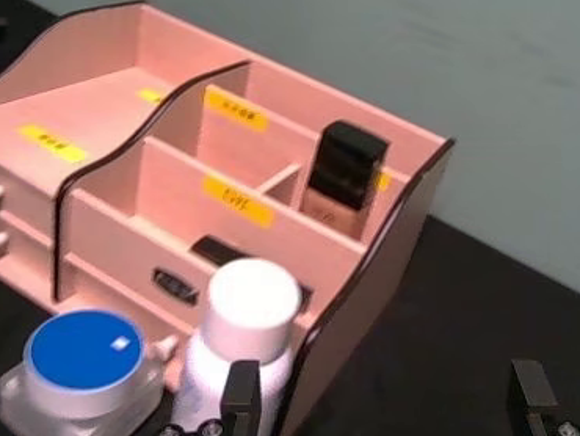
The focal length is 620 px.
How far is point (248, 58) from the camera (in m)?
0.464
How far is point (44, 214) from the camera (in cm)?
36.0
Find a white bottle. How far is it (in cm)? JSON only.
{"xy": [254, 295], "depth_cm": 23.3}
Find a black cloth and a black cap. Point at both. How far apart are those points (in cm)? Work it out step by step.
Black cloth: pixel (411, 427), depth ~ 38.1 cm
Black cap: pixel (351, 152), depth ~ 35.8 cm
Gap in the image plane ~ 17.2 cm
Depth gap = 38.1 - 35.8 = 2.3 cm
Distance = sqrt(gap in the image plane**2 + depth gap**2) = sqrt(17.2**2 + 2.3**2) = 17.4 cm
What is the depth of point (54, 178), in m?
0.360
